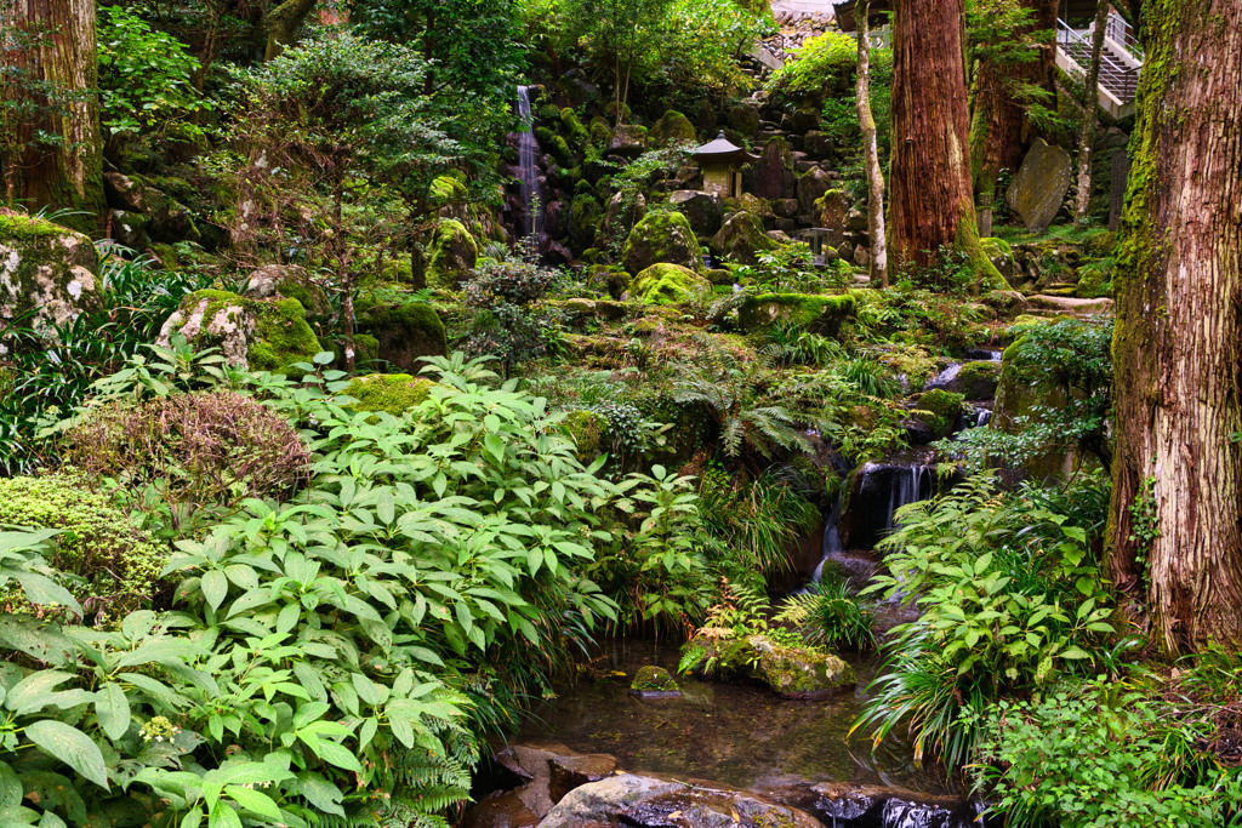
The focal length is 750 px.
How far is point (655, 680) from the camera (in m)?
5.398
